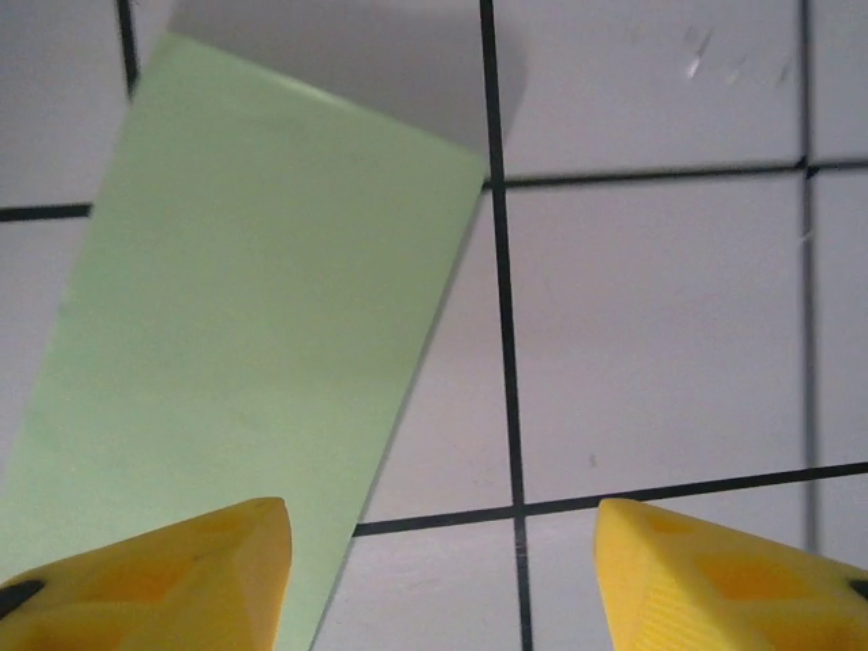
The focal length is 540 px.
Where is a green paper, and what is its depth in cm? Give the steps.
Position in the image: (278, 227)
Edges: (68, 296), (395, 416)
Size in the image = sqrt((395 - 68)**2 + (416 - 296)**2) = 348 px
True size ~ 9.8 cm
Distance = focal length * true size / size in the image = 540 * 9.8 / 348 = 15.2 cm
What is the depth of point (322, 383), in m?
0.158
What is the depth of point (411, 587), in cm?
16.6
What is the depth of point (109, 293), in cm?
15.0
